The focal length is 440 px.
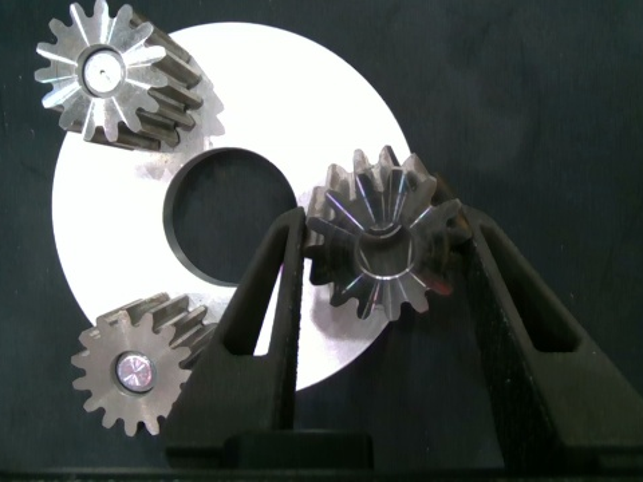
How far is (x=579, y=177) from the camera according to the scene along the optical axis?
149 millimetres

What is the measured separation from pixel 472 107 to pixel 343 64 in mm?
48

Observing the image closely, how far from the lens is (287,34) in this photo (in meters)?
0.15

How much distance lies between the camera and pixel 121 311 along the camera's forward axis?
141mm

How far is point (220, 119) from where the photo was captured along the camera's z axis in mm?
158

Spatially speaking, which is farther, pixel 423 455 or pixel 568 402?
pixel 423 455

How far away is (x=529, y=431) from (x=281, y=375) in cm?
4.3

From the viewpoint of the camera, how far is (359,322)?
0.16 m

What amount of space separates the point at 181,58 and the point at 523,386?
0.14 metres

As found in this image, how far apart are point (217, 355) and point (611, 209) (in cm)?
14.4

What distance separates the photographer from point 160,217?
16.4 cm

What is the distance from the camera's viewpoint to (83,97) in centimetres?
12.9

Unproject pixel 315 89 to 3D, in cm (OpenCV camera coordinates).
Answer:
(-0.2, -5.4, 15.4)

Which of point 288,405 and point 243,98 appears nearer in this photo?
point 288,405

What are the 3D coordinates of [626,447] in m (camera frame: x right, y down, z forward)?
(0.044, 0.030, 0.061)

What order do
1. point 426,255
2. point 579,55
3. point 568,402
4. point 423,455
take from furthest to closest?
1. point 423,455
2. point 579,55
3. point 426,255
4. point 568,402

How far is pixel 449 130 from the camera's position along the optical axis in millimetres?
152

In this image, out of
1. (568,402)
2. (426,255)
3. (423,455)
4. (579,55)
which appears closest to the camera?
(568,402)

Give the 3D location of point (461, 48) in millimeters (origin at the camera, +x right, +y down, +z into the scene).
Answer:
(49, -67, 149)

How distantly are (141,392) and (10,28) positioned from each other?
0.474ft

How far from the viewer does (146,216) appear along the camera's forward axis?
0.541 ft

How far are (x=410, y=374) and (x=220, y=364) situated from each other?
107 millimetres
